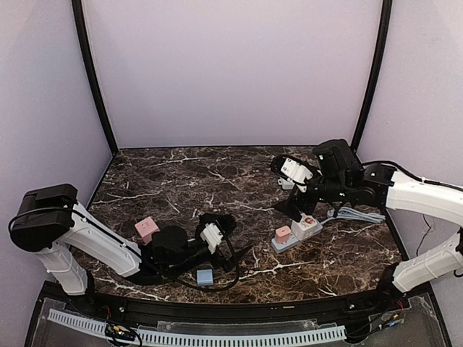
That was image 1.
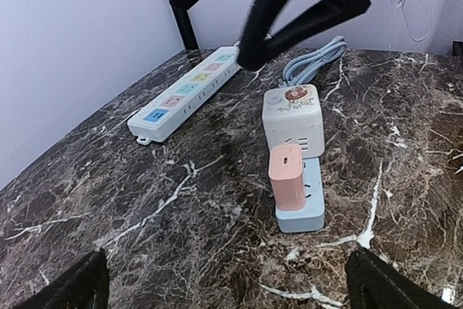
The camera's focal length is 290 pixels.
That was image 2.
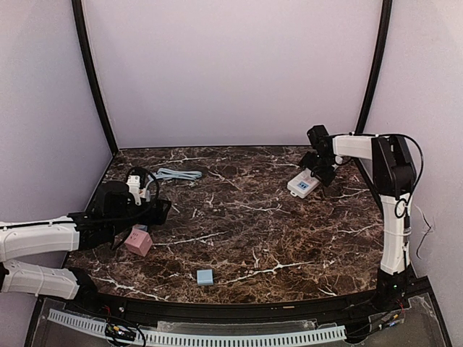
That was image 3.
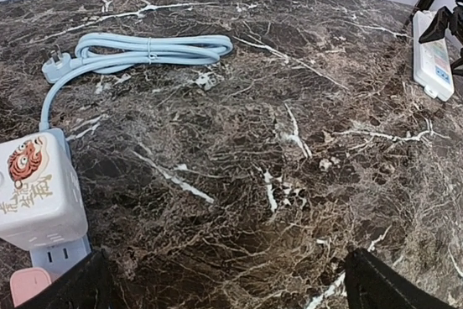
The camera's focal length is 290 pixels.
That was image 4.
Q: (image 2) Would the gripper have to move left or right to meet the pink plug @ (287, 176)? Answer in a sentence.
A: To bring the tool in line with the pink plug @ (287, 176), nudge it right.
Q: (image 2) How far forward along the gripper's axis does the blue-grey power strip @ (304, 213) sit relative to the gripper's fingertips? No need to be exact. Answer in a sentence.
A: Measured along the approach axis, the fingertips are short of the blue-grey power strip @ (304, 213) by 117 mm.
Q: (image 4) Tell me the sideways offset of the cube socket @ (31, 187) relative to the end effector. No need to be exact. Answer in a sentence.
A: Lining my fingers up with the cube socket @ (31, 187) takes a sideways move of 110 mm left.
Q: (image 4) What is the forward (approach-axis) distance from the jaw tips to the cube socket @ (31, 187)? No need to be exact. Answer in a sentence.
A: Counting only the direction the gripper points, the cube socket @ (31, 187) is ahead of the jaw tips by 41 mm.
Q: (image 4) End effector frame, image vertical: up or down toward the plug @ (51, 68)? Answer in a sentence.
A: In the camera picture, the jaws need to travel toward the plug @ (51, 68) by going up.
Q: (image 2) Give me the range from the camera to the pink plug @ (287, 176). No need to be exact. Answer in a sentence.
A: The distance between the lens and the pink plug @ (287, 176) is 219 mm.
